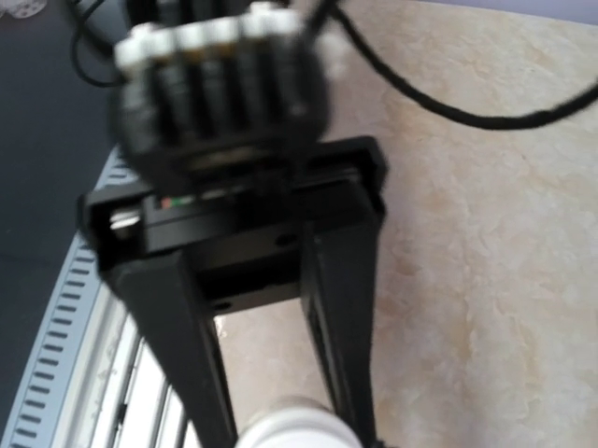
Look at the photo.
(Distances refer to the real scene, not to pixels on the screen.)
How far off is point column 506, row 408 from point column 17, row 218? Between point column 17, row 218 and point column 506, row 408, the distance is 42.9cm.
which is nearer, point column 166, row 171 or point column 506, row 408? In the depth comparison of point column 166, row 171 and point column 506, row 408, the closer one is point column 166, row 171.
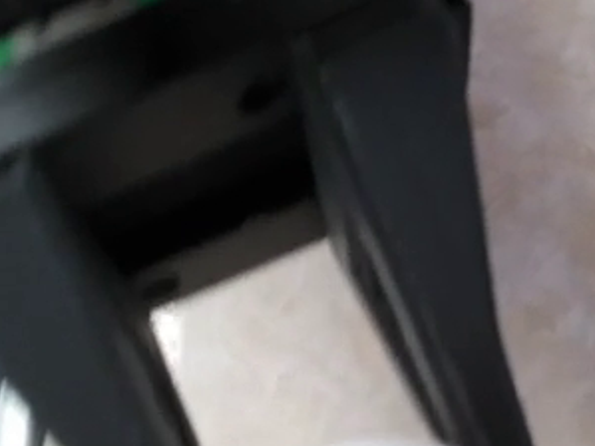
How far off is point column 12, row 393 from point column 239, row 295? Between point column 239, row 295 and point column 12, row 393, the distance is 20.7cm.
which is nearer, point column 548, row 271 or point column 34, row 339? In the depth comparison of point column 548, row 271 and point column 34, row 339, the closer one is point column 34, row 339.
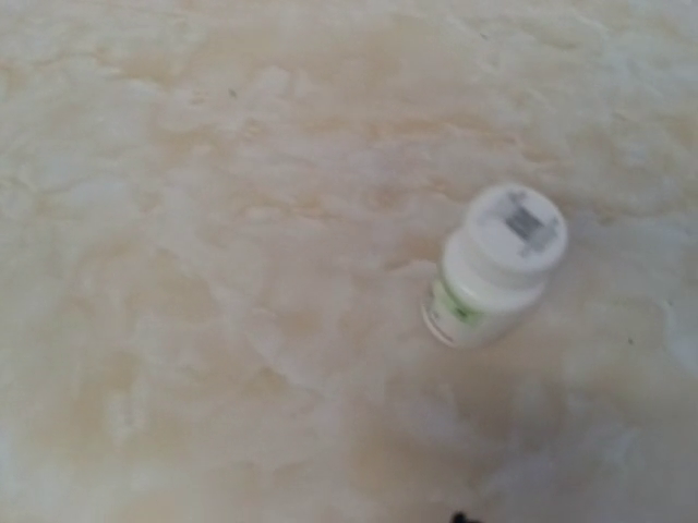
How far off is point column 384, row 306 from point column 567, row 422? Between point column 567, row 422 and point column 384, row 306, the distance is 6.7cm.
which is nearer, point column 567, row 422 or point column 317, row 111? In the depth comparison of point column 567, row 422 and point column 317, row 111, the closer one is point column 567, row 422.
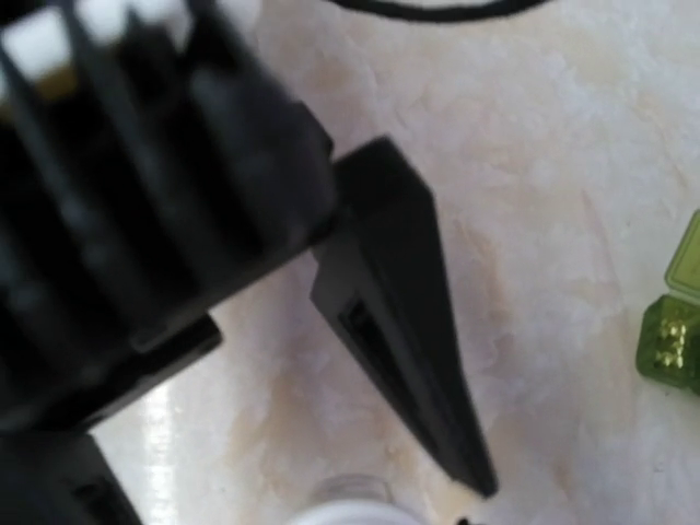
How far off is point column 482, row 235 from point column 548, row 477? Between point column 548, row 477 and point column 482, row 235, the distance is 12.0cm.
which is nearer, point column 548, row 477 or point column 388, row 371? In the depth comparison of point column 548, row 477 and point column 388, row 371, the closer one is point column 388, row 371.
